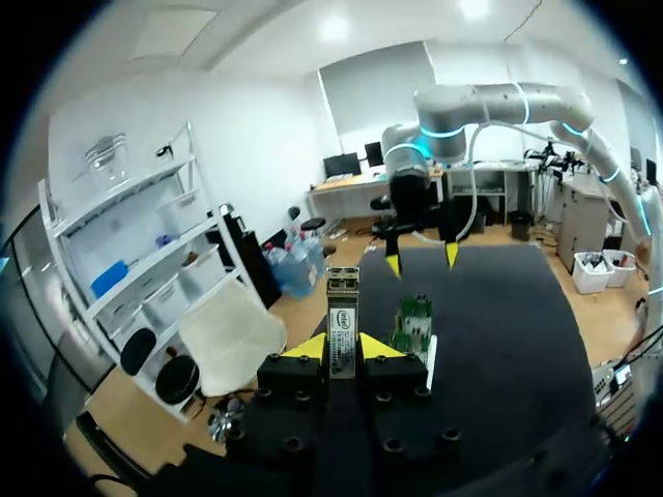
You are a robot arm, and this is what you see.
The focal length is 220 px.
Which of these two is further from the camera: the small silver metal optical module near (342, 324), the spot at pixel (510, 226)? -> The spot at pixel (510, 226) is deeper.
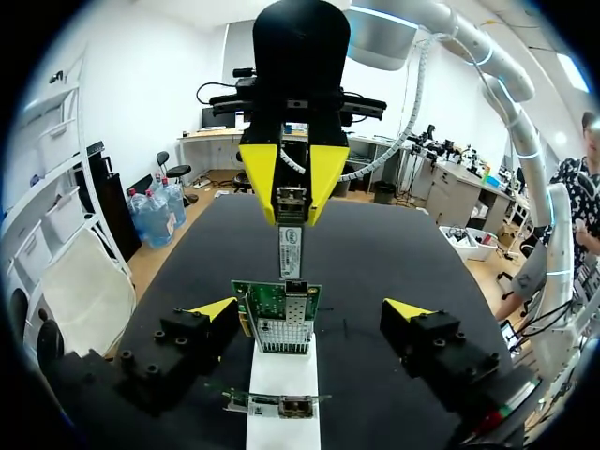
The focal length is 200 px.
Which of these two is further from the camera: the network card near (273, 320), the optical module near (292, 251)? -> The network card is deeper.
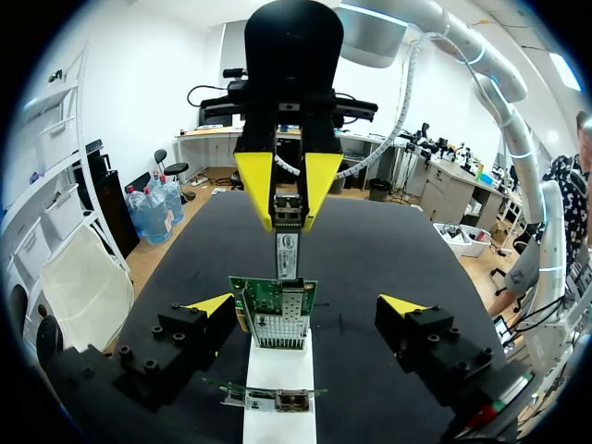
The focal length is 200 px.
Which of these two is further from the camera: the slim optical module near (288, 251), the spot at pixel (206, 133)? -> The spot at pixel (206, 133) is deeper.
